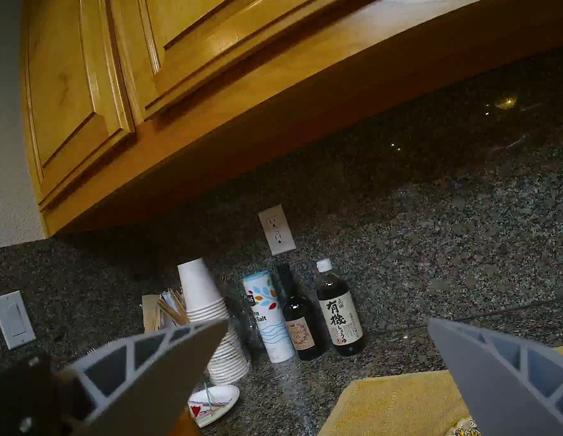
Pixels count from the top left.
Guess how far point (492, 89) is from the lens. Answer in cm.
approx. 49.7 cm

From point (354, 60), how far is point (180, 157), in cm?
approx. 31.7 cm

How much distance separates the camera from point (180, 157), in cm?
approx. 52.8 cm

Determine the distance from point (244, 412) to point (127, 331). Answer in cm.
approx. 46.0 cm

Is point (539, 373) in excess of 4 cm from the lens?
yes

